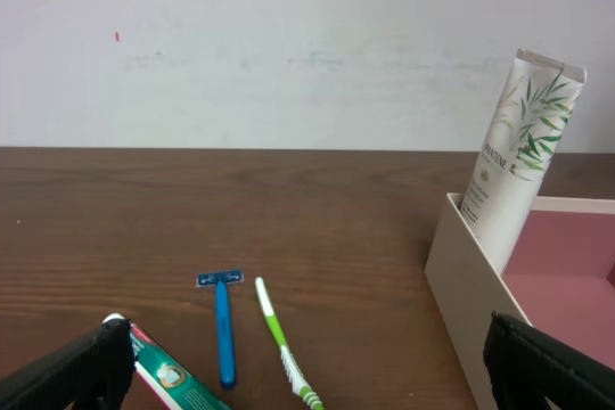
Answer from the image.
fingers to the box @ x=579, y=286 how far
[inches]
15.2
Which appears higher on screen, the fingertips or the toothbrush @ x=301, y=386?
the fingertips
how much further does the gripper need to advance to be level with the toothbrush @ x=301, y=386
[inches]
3.9
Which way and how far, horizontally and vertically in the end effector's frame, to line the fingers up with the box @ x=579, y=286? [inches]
right by 10.8, down by 6.2
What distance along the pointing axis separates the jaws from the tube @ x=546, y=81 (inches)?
6.6
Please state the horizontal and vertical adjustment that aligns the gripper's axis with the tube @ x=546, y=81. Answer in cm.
right by 15.2, up by 4.1
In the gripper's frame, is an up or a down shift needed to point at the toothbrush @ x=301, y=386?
down
